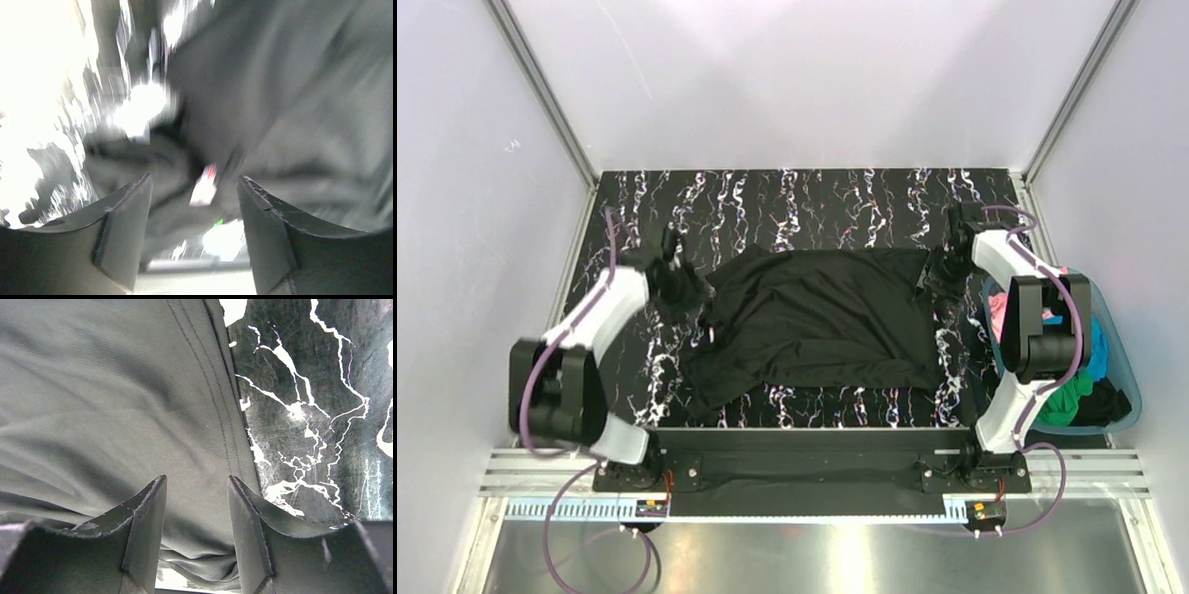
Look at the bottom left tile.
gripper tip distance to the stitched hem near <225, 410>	0.05m
